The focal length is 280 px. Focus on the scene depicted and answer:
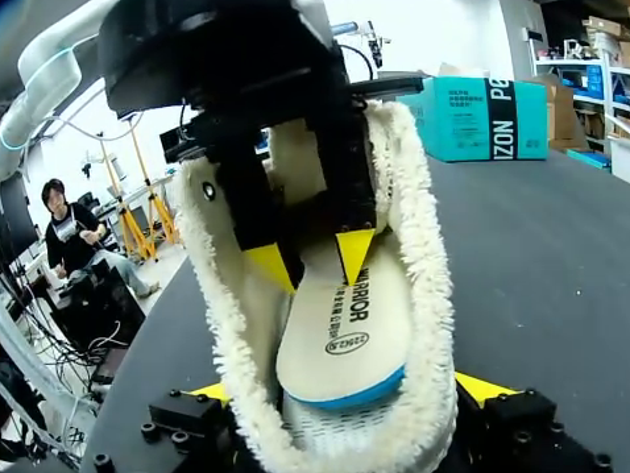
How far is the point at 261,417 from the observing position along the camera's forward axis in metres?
0.07

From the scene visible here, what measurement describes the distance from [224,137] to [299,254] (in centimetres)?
8.0

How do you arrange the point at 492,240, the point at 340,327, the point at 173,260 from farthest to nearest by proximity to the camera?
the point at 173,260, the point at 492,240, the point at 340,327

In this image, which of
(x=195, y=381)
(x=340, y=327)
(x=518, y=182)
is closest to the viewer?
(x=340, y=327)

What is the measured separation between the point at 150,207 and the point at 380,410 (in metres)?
3.61

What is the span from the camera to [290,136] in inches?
5.33

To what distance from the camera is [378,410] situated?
7.0cm

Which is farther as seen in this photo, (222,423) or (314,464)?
(222,423)

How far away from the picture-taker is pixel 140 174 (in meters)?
3.14

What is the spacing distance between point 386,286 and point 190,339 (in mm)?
130

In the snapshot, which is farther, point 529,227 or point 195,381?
point 529,227

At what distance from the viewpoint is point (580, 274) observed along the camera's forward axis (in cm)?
12.1

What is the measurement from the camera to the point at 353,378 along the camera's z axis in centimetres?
8.0

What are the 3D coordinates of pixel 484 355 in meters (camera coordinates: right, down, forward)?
(0.077, 0.053, 0.101)

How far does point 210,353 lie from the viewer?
14.5cm

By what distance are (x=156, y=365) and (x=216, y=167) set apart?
0.13 m

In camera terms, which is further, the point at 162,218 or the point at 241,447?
the point at 162,218

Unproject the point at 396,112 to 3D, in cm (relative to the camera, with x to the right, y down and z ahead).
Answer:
(3.3, -5.5, 10.8)

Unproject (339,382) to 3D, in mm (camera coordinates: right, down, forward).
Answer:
(7, 47, 81)

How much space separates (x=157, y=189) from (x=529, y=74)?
17.210ft

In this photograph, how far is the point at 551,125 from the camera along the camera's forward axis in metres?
1.33

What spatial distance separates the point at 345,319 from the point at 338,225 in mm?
46

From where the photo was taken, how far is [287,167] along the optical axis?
0.481 feet
